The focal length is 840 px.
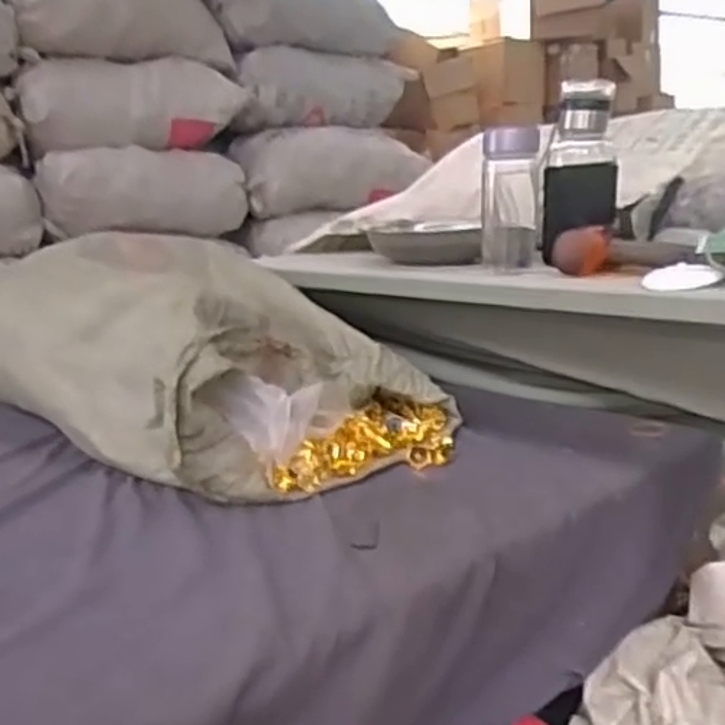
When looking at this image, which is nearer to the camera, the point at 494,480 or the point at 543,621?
the point at 543,621

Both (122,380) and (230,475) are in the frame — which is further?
(122,380)

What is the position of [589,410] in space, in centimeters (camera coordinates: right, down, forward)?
(28.8, 6.4, 110.4)

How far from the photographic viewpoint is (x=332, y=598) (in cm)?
65.0

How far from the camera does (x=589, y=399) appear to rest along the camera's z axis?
1137mm

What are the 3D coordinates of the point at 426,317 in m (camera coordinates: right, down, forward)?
(0.088, -0.062, 1.203)

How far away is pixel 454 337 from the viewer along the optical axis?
1198 millimetres

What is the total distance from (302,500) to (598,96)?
660 mm

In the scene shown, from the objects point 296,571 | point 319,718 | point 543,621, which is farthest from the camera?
point 543,621

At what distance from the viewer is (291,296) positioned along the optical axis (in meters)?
1.20

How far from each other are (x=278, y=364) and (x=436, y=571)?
390mm

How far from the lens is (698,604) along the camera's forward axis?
0.93 meters

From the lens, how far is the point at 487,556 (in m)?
0.73

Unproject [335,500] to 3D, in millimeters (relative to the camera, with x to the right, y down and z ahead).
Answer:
(-28, 141, 849)

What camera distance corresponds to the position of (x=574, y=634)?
0.82 m

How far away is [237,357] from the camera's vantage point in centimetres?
89.9

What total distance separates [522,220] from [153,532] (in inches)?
22.81

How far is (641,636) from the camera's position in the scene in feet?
3.10

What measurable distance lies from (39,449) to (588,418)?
0.73m

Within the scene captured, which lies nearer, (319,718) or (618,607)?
(319,718)

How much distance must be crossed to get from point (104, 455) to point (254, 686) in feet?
1.64

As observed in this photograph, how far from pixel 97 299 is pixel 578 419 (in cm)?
61.5

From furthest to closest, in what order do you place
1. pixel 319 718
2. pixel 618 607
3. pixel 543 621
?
1. pixel 618 607
2. pixel 543 621
3. pixel 319 718
